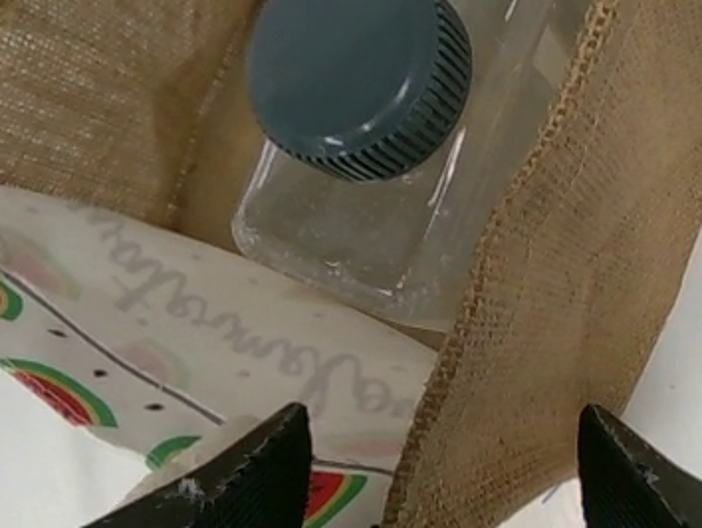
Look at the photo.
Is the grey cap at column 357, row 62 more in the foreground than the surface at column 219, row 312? yes
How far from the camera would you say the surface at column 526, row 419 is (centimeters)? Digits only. 19.2
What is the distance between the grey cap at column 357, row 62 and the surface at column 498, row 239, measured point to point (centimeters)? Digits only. 3.9
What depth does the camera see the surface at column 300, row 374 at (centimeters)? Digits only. 22.7
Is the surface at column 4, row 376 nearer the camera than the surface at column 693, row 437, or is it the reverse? surface at column 693, row 437
